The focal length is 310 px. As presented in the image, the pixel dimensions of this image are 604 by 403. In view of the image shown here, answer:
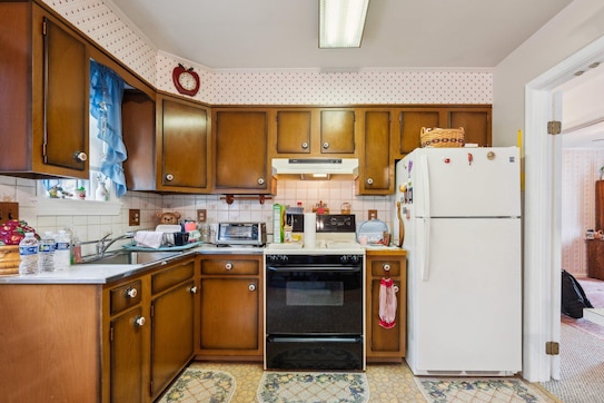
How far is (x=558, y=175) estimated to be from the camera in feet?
6.75

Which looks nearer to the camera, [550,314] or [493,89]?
[550,314]

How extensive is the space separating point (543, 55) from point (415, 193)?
4.07ft

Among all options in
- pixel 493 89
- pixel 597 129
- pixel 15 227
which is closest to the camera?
pixel 15 227

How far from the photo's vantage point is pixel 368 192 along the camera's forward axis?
2678mm

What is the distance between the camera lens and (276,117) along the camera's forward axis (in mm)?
2743

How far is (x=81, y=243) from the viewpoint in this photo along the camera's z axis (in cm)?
197

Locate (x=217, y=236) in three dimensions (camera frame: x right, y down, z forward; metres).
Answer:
(-0.73, 0.31, 2.69)

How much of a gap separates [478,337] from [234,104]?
2.66 metres

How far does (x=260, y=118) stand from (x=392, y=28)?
49.3 inches

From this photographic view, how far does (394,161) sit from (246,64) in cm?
152

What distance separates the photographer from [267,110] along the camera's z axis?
2.75 metres

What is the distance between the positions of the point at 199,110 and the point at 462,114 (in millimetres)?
2283

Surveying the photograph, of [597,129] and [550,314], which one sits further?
[597,129]

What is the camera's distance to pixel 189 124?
2648mm

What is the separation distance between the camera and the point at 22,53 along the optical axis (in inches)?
57.8

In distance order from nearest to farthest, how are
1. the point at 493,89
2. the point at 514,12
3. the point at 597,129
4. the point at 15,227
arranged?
the point at 15,227, the point at 514,12, the point at 493,89, the point at 597,129

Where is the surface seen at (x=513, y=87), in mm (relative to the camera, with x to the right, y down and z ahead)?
(1635, -877, 2333)

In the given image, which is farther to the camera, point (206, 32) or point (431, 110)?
point (431, 110)

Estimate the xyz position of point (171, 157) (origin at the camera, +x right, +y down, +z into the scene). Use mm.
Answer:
(-1040, -348, 2534)

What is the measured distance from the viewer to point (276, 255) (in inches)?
89.4

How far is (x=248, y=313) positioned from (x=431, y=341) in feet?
4.39

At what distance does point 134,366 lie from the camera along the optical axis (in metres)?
1.59
